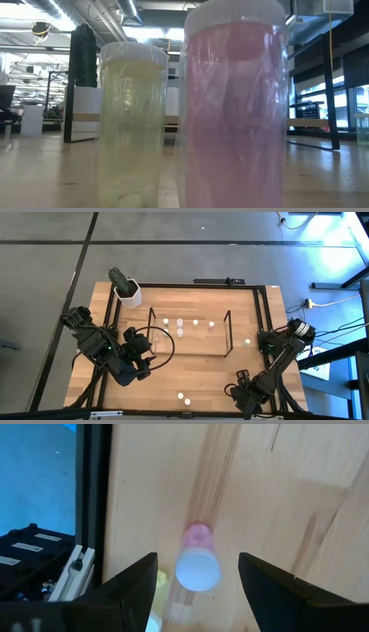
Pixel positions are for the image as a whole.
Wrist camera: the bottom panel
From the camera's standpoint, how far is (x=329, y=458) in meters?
0.137

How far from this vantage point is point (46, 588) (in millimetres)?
262

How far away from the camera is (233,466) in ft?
0.482

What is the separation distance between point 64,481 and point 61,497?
0.091 metres

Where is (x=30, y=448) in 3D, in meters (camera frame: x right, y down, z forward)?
(-0.812, -0.417, 0.986)

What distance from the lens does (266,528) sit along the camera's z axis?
0.523 ft

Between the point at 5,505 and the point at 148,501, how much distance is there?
4.623ft

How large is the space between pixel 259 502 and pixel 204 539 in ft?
0.198

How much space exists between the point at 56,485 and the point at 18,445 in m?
0.267

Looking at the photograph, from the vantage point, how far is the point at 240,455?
14.4cm

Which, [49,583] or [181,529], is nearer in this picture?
[181,529]

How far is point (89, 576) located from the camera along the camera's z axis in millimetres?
183

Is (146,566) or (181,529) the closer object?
(146,566)

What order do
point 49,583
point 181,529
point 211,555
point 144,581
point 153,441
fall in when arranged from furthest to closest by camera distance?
point 49,583 > point 181,529 > point 153,441 > point 211,555 > point 144,581

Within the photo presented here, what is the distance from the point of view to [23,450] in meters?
0.994

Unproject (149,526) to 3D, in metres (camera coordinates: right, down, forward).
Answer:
(-0.032, -0.001, 0.172)

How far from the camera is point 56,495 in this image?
1.056 meters
